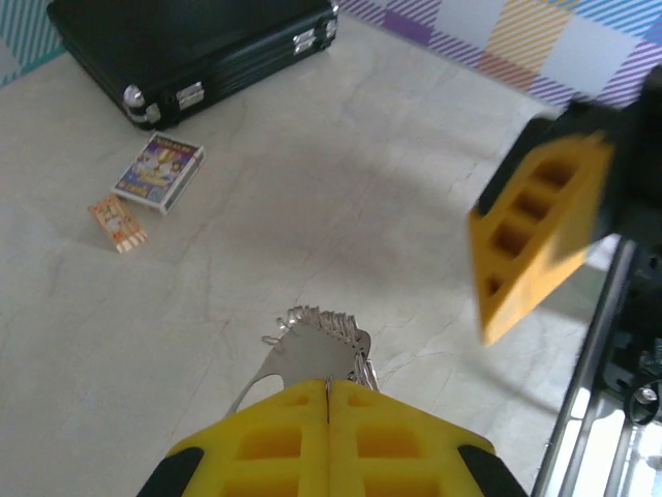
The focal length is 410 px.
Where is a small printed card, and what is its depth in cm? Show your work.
Pixel: (111, 214)
Edge pixels: (105, 232), (130, 213)
Size in the image = √((130 − 105)² + (232 − 213)²) = 31 px
Actual size ≈ 2.9 cm
Distance from the camera = focal length × actual size ÷ size in the image = 410 × 2.9 ÷ 31 = 38.4 cm
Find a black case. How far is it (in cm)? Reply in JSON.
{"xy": [167, 57], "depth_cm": 44.1}
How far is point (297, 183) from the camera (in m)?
0.450
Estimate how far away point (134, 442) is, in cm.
31.2
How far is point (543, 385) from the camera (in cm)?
35.4
